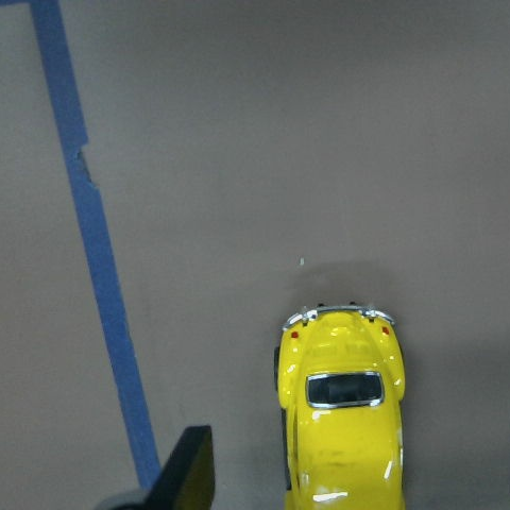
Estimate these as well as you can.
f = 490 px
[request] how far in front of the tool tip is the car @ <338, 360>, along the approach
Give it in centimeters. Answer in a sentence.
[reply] The gripper's remaining advance to be level with the car @ <338, 360> is 1.3 centimeters.
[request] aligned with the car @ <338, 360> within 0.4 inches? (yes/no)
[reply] No.
